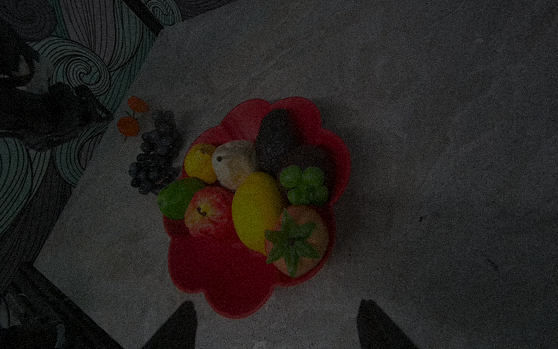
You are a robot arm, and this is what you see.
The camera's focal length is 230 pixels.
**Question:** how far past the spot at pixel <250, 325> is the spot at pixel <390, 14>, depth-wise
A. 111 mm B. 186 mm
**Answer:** A. 111 mm

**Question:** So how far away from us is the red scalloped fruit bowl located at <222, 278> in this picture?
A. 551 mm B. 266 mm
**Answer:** B. 266 mm

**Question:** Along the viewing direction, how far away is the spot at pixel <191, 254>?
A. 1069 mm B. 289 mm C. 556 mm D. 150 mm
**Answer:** B. 289 mm

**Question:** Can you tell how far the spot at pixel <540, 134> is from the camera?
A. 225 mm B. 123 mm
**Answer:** A. 225 mm

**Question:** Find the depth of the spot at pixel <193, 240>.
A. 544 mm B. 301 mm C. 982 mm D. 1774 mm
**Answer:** B. 301 mm

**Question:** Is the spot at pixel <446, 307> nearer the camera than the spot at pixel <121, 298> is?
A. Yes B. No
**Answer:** A. Yes

